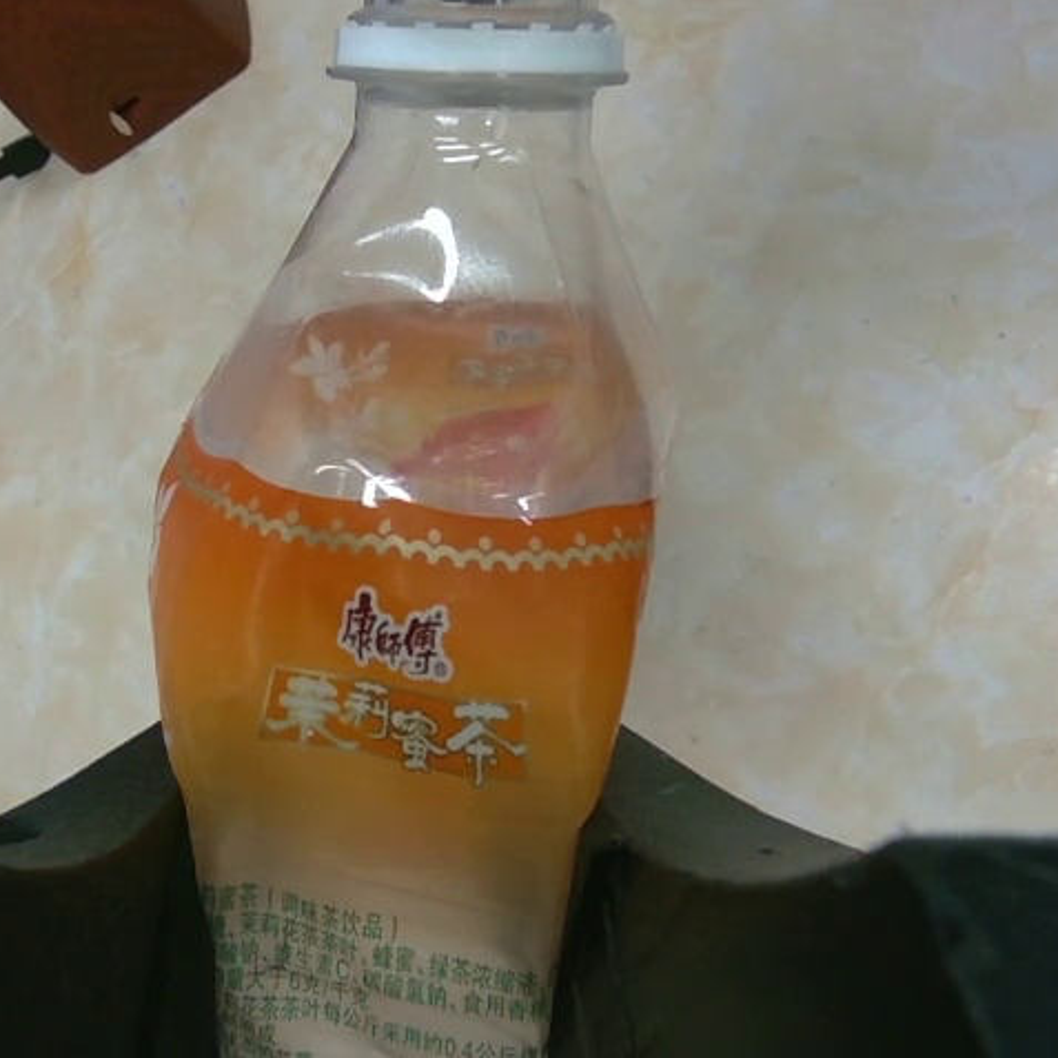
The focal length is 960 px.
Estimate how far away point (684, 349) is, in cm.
29.7
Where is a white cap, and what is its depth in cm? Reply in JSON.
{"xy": [480, 47], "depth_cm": 8.2}
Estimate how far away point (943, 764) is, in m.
0.238
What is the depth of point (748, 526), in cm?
27.5
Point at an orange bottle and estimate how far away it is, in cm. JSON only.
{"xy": [402, 560], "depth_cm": 8.5}
